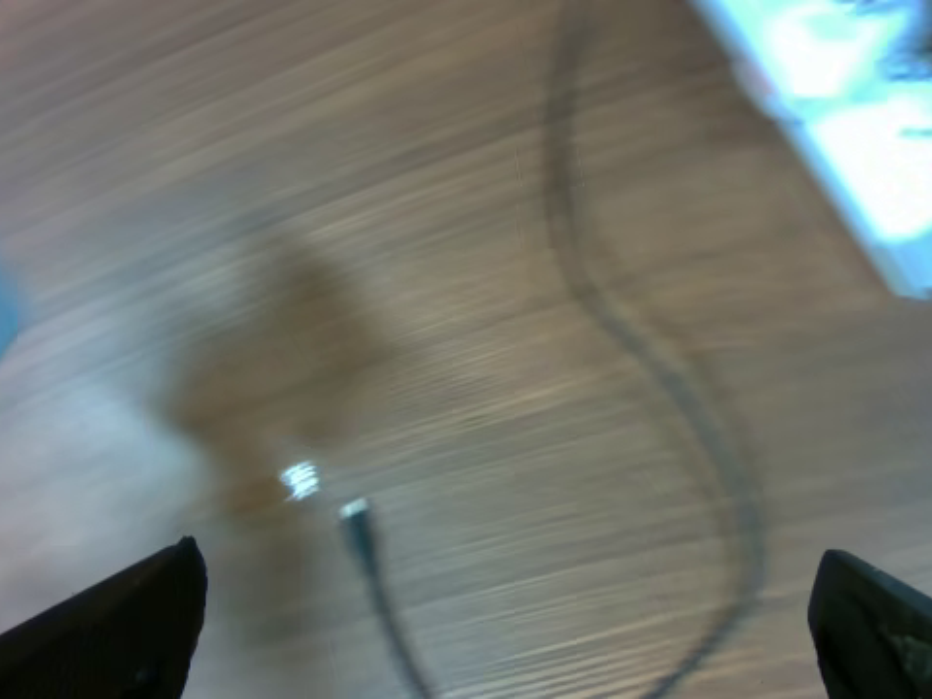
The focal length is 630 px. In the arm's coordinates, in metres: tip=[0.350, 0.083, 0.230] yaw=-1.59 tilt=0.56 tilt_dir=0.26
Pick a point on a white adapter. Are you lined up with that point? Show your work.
White adapter: pixel (845, 70)
Going straight down, the gripper lands at: (591, 464)
Gap right in the image ≈ 0.116 m
Gap up in the image ≈ 0.175 m
Image right, in the arm's axes = (cos(yaw), sin(yaw)) = (cos(-1.59), sin(-1.59)) = (-0.019, -1.000)
Image up, in the arm's axes = (-sin(yaw), cos(yaw)) = (1.000, -0.019)
Move = gap right × image right + gap up × image up = 0.116 × (-0.019, -1.000) + 0.175 × (1.000, -0.019) = (0.173, -0.119) m
Goal = tip + move = (0.350, 0.083) + (0.173, -0.119) = (0.523, -0.036) m
Length of the move = √(0.173² + (-0.119)²) = 0.210 m
Lined up (within 0.02 m)? 0.210 ≥ 0.02, so no
